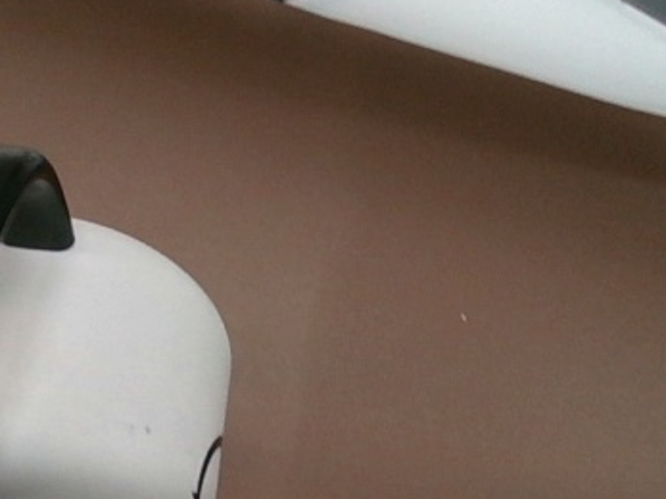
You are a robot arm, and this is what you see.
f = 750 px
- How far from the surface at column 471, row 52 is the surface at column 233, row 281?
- That's roughly 26.7 centimetres.
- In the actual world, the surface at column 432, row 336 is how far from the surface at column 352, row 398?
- Roughly 7.4 centimetres.
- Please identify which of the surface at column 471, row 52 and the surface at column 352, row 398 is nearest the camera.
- the surface at column 352, row 398
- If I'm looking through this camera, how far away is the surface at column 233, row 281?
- It's 48.1 centimetres away.
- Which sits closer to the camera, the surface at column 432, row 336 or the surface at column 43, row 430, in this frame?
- The surface at column 43, row 430.
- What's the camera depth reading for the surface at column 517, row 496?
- Roughly 51.8 centimetres from the viewpoint.
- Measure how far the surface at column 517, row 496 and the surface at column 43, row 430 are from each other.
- About 45.3 centimetres apart.
